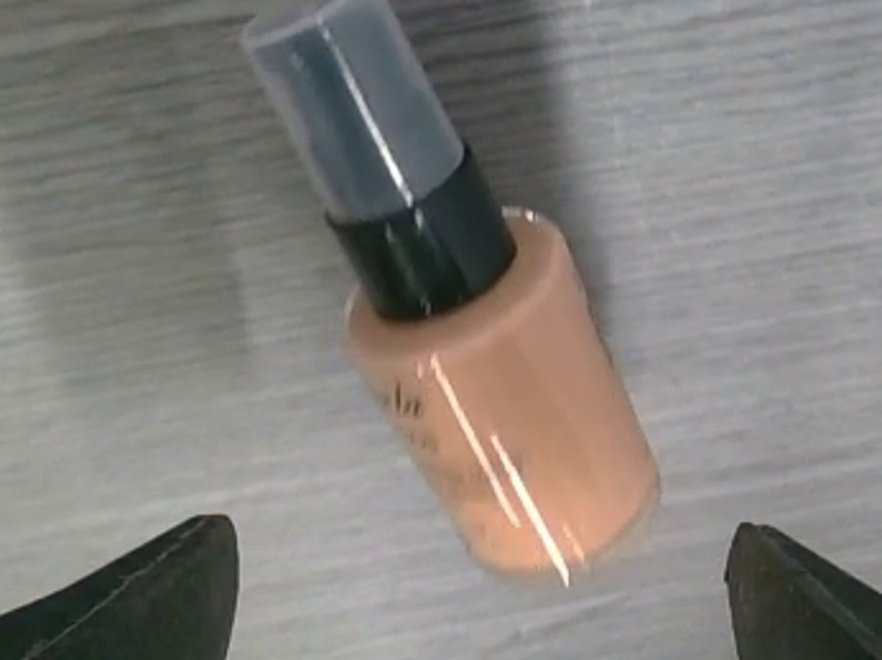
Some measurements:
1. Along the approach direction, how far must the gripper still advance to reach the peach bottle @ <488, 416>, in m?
0.011
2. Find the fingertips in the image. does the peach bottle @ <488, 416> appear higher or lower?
higher
